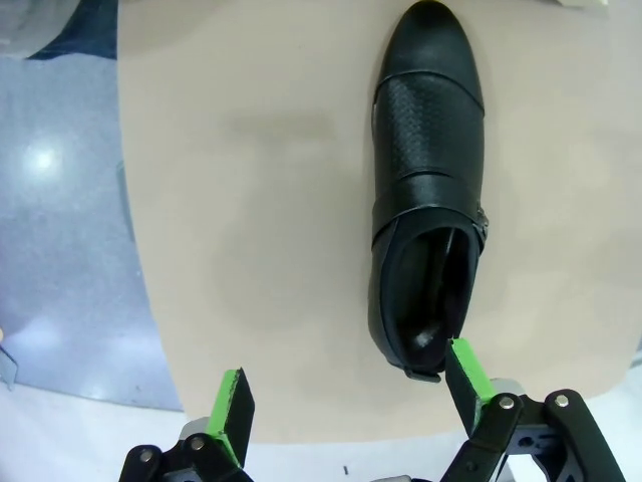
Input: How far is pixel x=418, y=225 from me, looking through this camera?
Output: 20.1 cm
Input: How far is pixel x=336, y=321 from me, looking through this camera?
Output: 33.0 cm
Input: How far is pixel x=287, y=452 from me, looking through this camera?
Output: 159.5 cm
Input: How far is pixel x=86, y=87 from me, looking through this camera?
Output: 105.9 cm
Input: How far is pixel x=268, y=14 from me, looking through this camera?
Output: 24.4 cm
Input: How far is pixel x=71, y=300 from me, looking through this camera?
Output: 136.9 cm
